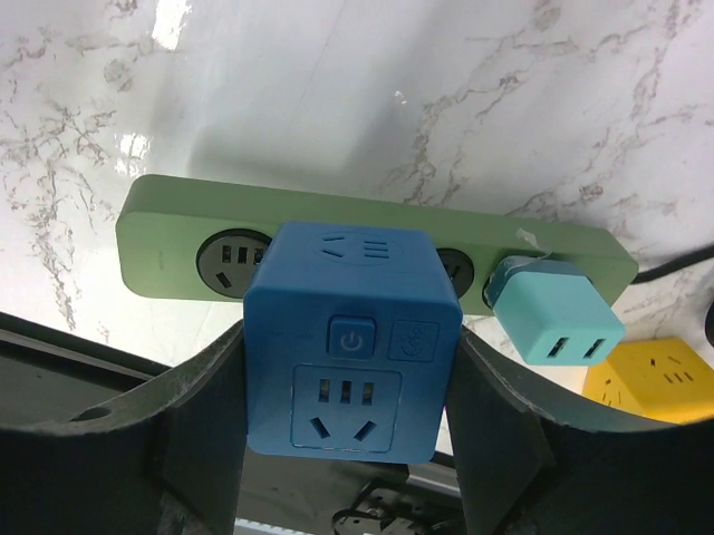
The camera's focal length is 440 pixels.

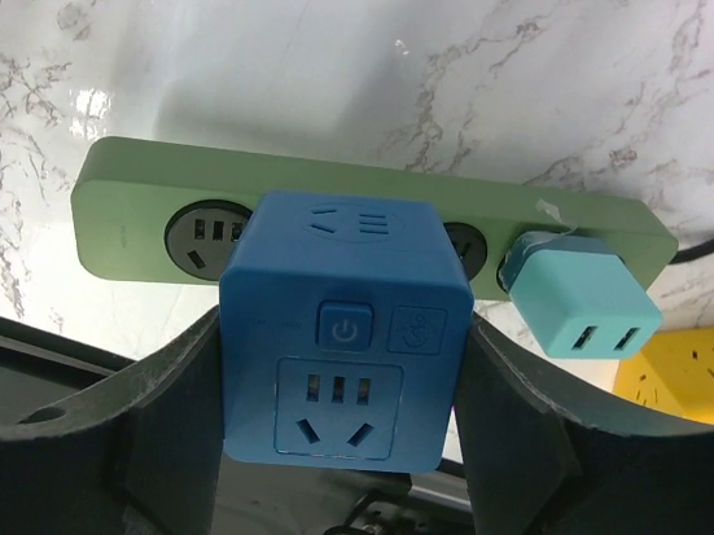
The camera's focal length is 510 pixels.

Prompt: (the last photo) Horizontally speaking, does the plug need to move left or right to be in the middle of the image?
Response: left

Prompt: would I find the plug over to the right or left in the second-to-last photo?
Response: right

